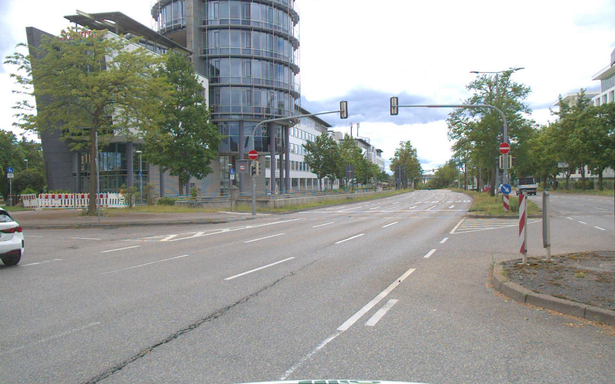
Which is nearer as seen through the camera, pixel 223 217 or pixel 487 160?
pixel 223 217

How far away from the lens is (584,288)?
23.0 feet

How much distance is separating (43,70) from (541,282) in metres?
26.8

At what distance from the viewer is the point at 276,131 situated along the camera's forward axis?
71.1 meters

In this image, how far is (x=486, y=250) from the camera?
497 inches

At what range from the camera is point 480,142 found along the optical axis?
34.7 m

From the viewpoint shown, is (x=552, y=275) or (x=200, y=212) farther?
(x=200, y=212)

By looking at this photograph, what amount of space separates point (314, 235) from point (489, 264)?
8192mm

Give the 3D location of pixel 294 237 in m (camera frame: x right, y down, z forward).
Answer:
(-0.61, 1.57, 17.47)

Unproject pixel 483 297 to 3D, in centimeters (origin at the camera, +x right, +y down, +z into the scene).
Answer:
(243, 148, 736)

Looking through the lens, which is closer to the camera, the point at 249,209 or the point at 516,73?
the point at 249,209

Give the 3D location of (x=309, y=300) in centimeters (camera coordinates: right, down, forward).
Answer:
(-5, 154, 744)

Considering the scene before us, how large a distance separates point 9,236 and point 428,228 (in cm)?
1406

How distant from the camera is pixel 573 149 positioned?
67.3 meters

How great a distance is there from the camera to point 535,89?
145ft

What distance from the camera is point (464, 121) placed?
4956cm

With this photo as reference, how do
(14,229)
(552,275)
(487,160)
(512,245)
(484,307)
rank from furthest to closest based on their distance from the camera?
(487,160) > (512,245) > (14,229) > (552,275) > (484,307)

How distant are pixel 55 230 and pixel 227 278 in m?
17.0

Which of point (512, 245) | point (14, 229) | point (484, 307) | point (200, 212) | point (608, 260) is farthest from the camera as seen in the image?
point (200, 212)

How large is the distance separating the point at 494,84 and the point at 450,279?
1647 inches

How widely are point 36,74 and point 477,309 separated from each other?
1145 inches

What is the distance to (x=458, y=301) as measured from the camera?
7146mm

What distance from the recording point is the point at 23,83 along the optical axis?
91.0 feet
